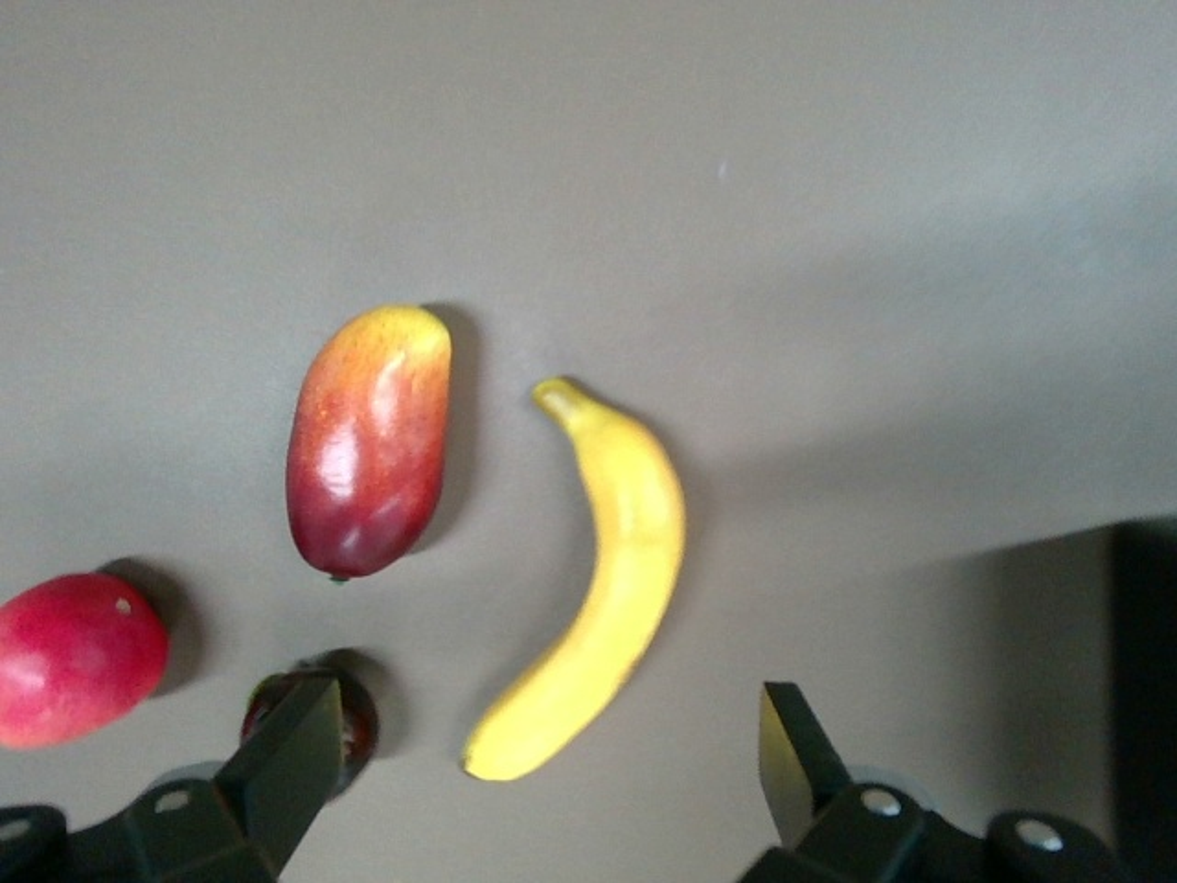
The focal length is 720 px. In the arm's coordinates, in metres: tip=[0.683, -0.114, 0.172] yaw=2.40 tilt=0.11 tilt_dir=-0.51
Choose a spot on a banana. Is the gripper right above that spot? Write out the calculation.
Banana: at (607, 580)
Where the gripper would land: (604, 560)
Gap right in the picture ≈ 0.001 m
Gap up in the picture ≈ -0.009 m
Picture right, in the arm's axes = (cos(yaw), sin(yaw)) = (cos(2.40), sin(2.40)) = (-0.737, 0.675)
Picture up, in the arm's axes = (-sin(yaw), cos(yaw)) = (-0.675, -0.737)
Move = gap right × picture right + gap up × picture up = 0.001 × (-0.737, 0.675) + (-0.009) × (-0.675, -0.737) = (0.005, 0.007) m
Goal = tip + move = (0.683, -0.114) + (0.005, 0.007) = (0.688, -0.107) m
Distance to move = √(0.005² + 0.007²) = 0.009 m
Lined up (within 0.02 m)? 0.009 < 0.02, so yes
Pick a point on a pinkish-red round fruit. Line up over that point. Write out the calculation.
Pinkish-red round fruit: at (74, 659)
Where the gripper would land: (604, 560)
Gap right in the picture ≈ -0.233 m
Gap up in the picture ≈ -0.043 m
Picture right, in the arm's axes = (cos(yaw), sin(yaw)) = (cos(2.40), sin(2.40)) = (-0.737, 0.675)
Picture up, in the arm's axes = (-sin(yaw), cos(yaw)) = (-0.675, -0.737)
Move = gap right × picture right + gap up × picture up = -0.233 × (-0.737, 0.675) + (-0.043) × (-0.675, -0.737) = (0.201, -0.126) m
Goal = tip + move = (0.683, -0.114) + (0.201, -0.126) = (0.884, -0.240) m
Distance to move = √(0.201² + (-0.126)²) = 0.237 m
Lined up already (within 0.02 m)? 0.237 ≥ 0.02, so no
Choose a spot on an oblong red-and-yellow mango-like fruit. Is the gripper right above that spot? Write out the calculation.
Oblong red-and-yellow mango-like fruit: at (368, 464)
Where the gripper would land: (604, 560)
Gap right in the picture ≈ -0.093 m
Gap up in the picture ≈ 0.044 m
Picture right, in the arm's axes = (cos(yaw), sin(yaw)) = (cos(2.40), sin(2.40)) = (-0.737, 0.675)
Picture up, in the arm's axes = (-sin(yaw), cos(yaw)) = (-0.675, -0.737)
Move = gap right × picture right + gap up × picture up = -0.093 × (-0.737, 0.675) + 0.044 × (-0.675, -0.737) = (0.039, -0.095) m
Goal = tip + move = (0.683, -0.114) + (0.039, -0.095) = (0.722, -0.209) m
Distance to move = √(0.039² + (-0.095)²) = 0.103 m
Lined up (within 0.02 m)? 0.103 ≥ 0.02, so no
